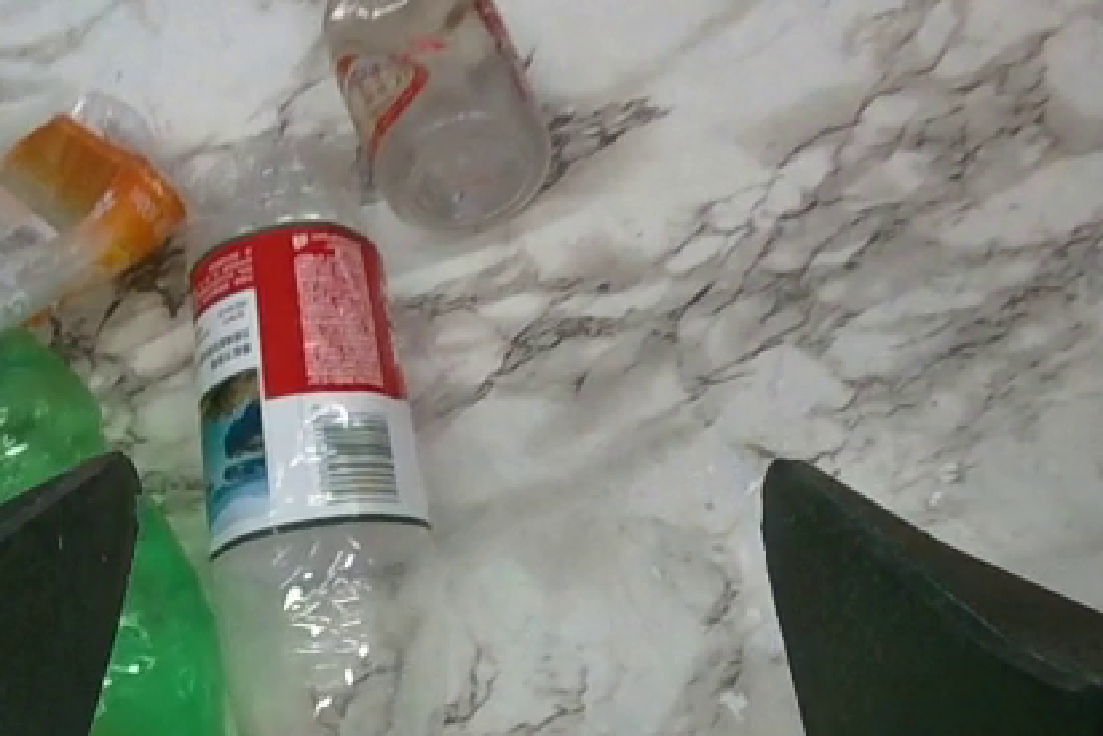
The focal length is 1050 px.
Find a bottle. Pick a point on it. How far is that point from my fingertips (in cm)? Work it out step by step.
Where the fingertips would meet: at (448, 483), depth ≈ 14.9 cm
Bottle: at (443, 108), depth ≈ 32.5 cm
Ahead = object depth - fingertip depth = 32.5 - 14.9 = 17.6 cm
Right of the fingertips ≈ -1.0 cm
Down from the fingertips ≈ -9.4 cm
Straight-line distance = √(ahead² + right² + down²) = √(17.6² + (-1.0)² + (-9.4)²) = 20.0 cm
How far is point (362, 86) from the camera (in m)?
0.339
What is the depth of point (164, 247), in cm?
37.7
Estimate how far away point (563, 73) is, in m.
0.399
